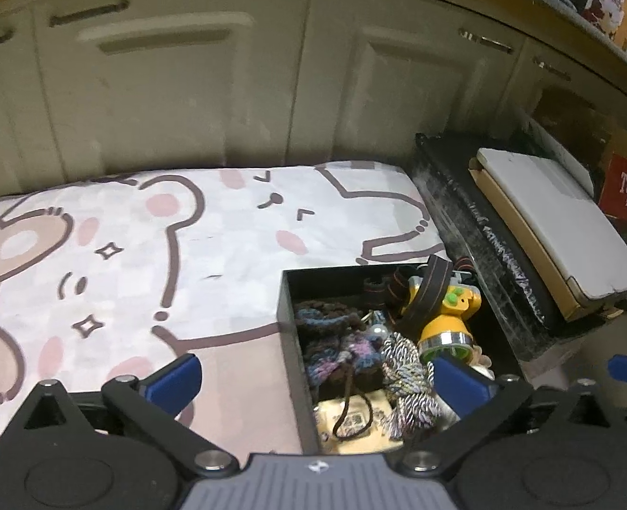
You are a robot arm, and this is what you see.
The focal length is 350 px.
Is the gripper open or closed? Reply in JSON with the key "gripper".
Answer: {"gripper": "open"}
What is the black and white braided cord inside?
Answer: An open black box
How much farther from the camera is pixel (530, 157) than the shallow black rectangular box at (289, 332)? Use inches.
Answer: Pixel (530, 157) sits 7.0 inches further back.
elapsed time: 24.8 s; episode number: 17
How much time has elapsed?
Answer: The elapsed time is 24.8 s.
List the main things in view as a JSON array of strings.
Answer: ["gripper with blue pads", "open black box", "yellow toy-like object", "black and white cord", "multicoloured knitted item", "dark strap", "white cloth with cartoon print", "cabinet doors with metal handles", "stacked boxes"]
